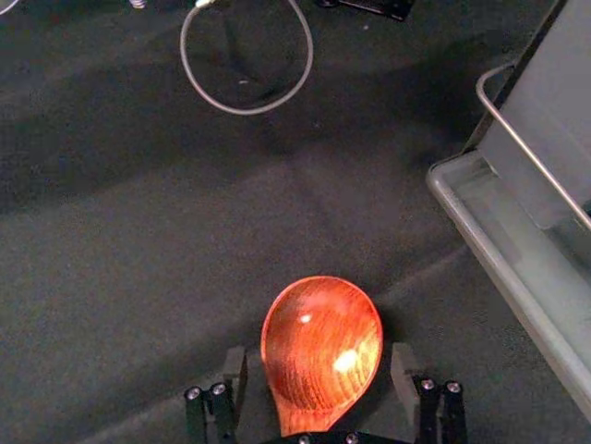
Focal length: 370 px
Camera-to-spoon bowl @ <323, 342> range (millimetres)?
192

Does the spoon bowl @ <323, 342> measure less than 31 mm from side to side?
No

